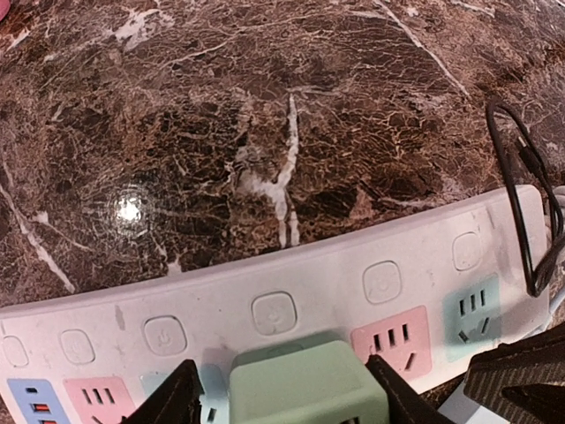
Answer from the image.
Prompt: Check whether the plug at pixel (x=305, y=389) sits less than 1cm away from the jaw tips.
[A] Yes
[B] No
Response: B

